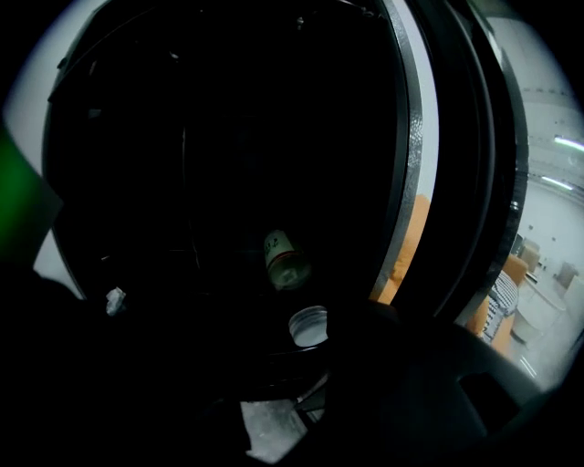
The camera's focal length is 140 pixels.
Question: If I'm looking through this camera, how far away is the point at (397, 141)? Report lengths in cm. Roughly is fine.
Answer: Approximately 7 cm.

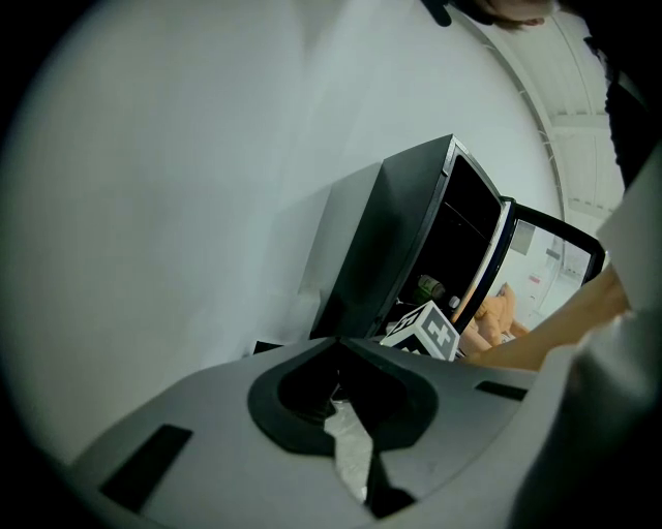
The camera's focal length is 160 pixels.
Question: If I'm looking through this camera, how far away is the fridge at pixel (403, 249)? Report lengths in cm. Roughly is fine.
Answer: Approximately 37 cm.

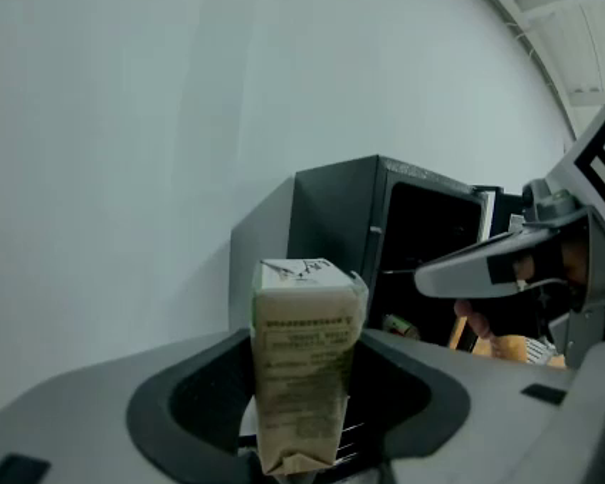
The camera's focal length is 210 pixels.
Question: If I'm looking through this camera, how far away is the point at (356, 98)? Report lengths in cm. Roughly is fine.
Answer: Approximately 61 cm.

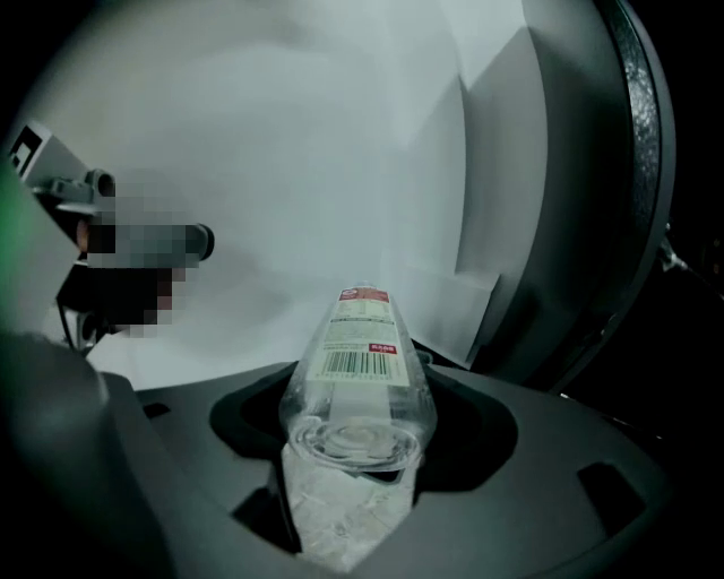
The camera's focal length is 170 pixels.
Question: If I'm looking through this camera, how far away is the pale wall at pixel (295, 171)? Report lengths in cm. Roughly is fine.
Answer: Approximately 23 cm.

